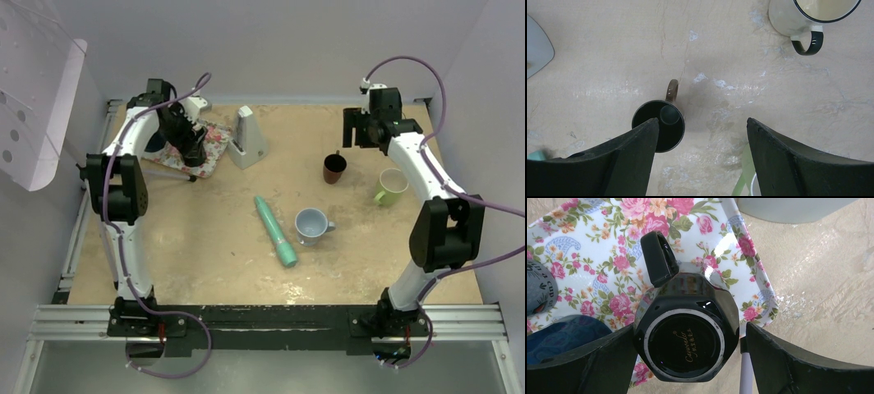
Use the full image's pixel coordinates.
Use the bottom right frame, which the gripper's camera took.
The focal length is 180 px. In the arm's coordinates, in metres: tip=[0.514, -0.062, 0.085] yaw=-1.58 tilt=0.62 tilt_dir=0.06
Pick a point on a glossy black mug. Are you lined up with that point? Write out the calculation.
Glossy black mug: pixel (687, 341)
Spot straight below the gripper: (693, 326)
Error right in the image ≈ 0.000 m
Error up in the image ≈ 0.009 m (as if seen from straight overhead; perspective puts the point's pixel below the landing spot)
Image right, in the arm's axes = (cos(yaw), sin(yaw)) = (cos(-1.58), sin(-1.58)) = (-0.009, -1.000)
Image up, in the arm's axes = (-sin(yaw), cos(yaw)) = (1.000, -0.009)
Move = error right × image right + error up × image up = 0.000 × (-0.009, -1.000) + 0.009 × (1.000, -0.009) = (0.009, 0.000) m
New position = tip + move = (0.514, -0.062) + (0.009, 0.000) = (0.523, -0.062) m
Distance to move = √(0.009² + 0.000²) = 0.009 m
Lined up (within 0.02 m)? 0.009 < 0.02, so yes
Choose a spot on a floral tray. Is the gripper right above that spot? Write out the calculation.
Floral tray: pixel (588, 247)
Spot straight below the gripper: (693, 326)
Error right in the image ≈ -0.123 m
Error up in the image ≈ 0.068 m
Image right, in the arm's axes = (cos(yaw), sin(yaw)) = (cos(-1.58), sin(-1.58)) = (-0.009, -1.000)
Image up, in the arm's axes = (-sin(yaw), cos(yaw)) = (1.000, -0.009)
Move = error right × image right + error up × image up = -0.123 × (-0.009, -1.000) + 0.068 × (1.000, -0.009) = (0.069, 0.122) m
New position = tip + move = (0.514, -0.062) + (0.069, 0.122) = (0.583, 0.060) m
Distance to move = √(0.069² + 0.122²) = 0.140 m
Lined up (within 0.02 m)? 0.140 ≥ 0.02, so no
